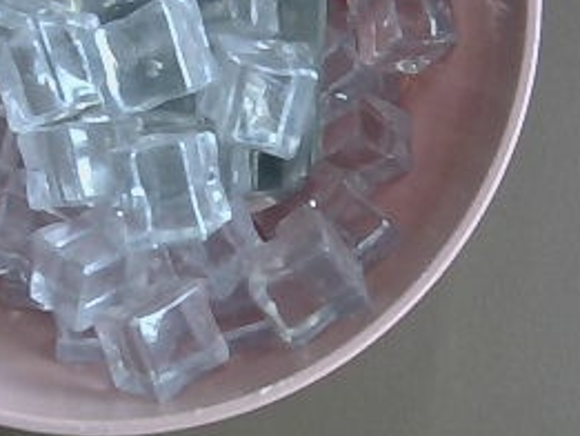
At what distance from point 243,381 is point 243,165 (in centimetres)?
5.2

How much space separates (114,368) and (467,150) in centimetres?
10.2

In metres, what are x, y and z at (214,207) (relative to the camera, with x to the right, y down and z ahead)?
(-0.018, -0.002, 0.242)

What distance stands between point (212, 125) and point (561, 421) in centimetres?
15.9

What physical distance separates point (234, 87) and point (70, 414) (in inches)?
3.29

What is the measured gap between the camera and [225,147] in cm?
24.3

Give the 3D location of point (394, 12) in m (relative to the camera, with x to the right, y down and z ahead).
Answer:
(0.028, -0.055, 0.281)

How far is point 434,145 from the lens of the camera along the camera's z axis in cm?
28.0

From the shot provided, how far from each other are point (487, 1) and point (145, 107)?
0.296 feet

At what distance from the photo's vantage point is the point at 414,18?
280 mm

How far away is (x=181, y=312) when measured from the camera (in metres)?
0.248

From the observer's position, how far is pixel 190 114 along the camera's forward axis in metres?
0.239

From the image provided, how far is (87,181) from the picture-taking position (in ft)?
0.802

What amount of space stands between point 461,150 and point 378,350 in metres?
0.089

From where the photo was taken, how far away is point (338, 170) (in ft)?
0.935

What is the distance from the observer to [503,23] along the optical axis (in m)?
0.253

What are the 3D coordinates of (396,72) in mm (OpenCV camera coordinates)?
(29, -40, 288)

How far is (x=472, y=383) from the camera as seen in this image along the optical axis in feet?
1.068
